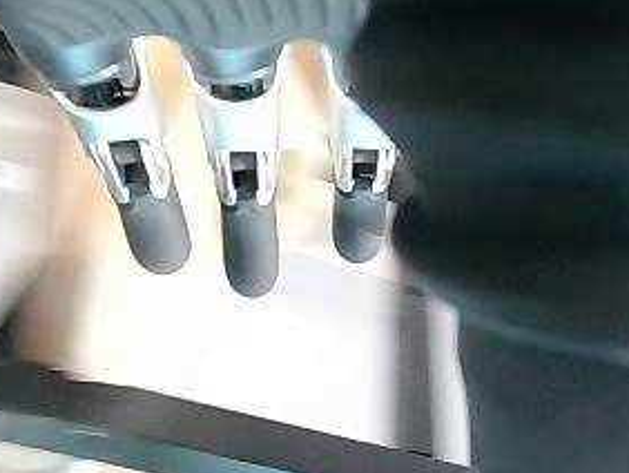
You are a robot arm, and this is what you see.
(1) does the spot at (242, 273) sit closer to the lens than the spot at (155, 152) does
Answer yes or no.
Solution: No
(2) Given the spot at (572, 315) and the spot at (146, 217), return the one farther from the camera.
Solution: The spot at (146, 217)
(3) What's the range from the camera to the spot at (155, 181)? Round it.
Solution: Approx. 15 cm
(4) For this image, determine the depth of the spot at (117, 157). Round it.
Solution: Approx. 14 cm
(5) How far does the camera sit from the spot at (478, 451)? Round it.
Solution: Approx. 7 cm
(6) How far off is the spot at (146, 217) from the spot at (117, 157)? Round it.
Solution: Approx. 2 cm
(7) Estimate the true distance between the spot at (242, 273) and the spot at (155, 181). Round it.
Solution: Approx. 4 cm
